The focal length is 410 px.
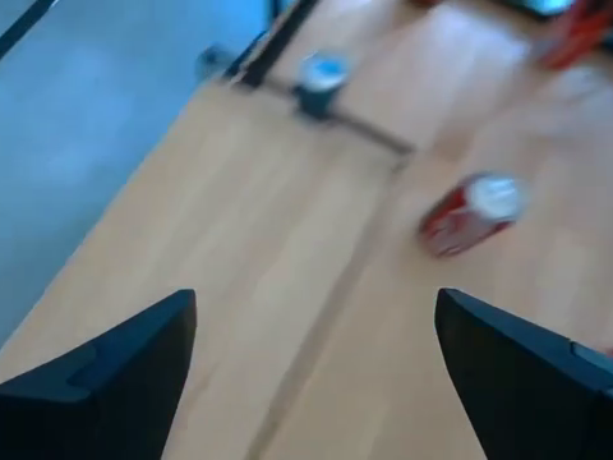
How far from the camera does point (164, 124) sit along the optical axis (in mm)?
1457

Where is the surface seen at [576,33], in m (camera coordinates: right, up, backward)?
(0.347, 0.253, -0.562)

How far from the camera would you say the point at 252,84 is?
22.01 inches

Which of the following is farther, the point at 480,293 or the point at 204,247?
the point at 480,293

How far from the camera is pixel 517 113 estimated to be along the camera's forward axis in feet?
1.984

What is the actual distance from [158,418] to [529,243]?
1.811 feet

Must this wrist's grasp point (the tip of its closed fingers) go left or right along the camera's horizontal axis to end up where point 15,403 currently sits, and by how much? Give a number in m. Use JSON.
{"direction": "left", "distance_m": 0.033}

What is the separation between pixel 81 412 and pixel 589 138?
0.709m

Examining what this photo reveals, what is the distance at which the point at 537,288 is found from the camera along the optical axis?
0.521 meters

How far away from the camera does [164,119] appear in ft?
4.801

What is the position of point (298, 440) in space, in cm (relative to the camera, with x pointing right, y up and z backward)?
(-1.0, -22.2, -43.4)

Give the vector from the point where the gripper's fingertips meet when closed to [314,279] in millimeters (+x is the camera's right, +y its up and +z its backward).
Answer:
(5, -20, -227)

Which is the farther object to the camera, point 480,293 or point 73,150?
point 73,150

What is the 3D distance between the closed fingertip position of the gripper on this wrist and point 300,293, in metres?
0.225

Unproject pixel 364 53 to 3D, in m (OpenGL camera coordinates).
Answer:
(0.083, 0.257, -0.611)

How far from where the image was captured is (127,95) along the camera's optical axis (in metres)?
1.481

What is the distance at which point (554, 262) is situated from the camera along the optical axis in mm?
534

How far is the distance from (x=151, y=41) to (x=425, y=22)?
1.295m

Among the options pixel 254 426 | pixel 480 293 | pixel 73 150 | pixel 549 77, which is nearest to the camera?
pixel 254 426

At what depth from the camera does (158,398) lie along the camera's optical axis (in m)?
0.080

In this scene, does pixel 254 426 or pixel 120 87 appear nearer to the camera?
pixel 254 426

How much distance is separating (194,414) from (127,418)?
0.843 feet

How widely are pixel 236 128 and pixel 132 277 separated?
0.163 m

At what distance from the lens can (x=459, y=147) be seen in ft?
1.884

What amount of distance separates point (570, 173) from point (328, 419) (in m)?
0.453

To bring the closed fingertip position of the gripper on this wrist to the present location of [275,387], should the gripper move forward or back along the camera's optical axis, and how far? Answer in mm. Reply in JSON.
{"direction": "forward", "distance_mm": 199}

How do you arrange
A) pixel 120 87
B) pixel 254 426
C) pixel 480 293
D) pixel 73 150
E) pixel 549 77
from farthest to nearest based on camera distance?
pixel 120 87 → pixel 73 150 → pixel 549 77 → pixel 480 293 → pixel 254 426
